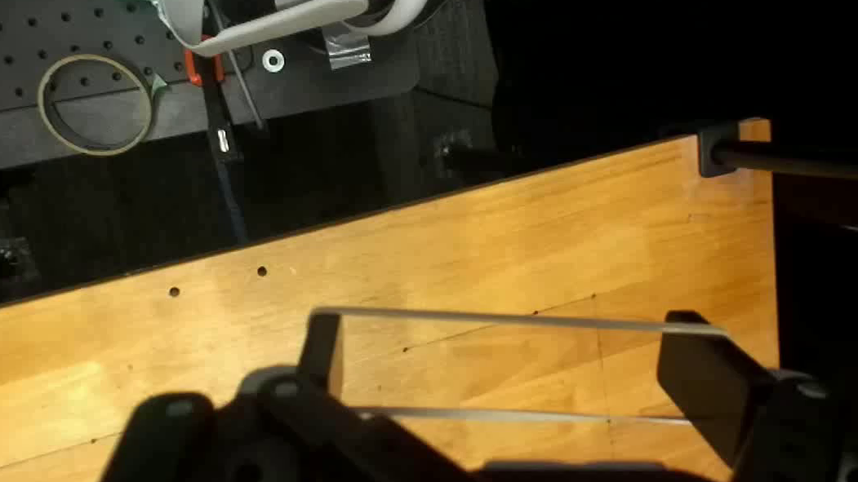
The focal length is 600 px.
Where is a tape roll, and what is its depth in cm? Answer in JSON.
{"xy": [63, 131], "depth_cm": 50.9}
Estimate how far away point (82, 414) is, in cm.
55.2
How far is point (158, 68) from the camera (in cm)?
51.6
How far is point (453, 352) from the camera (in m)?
0.617
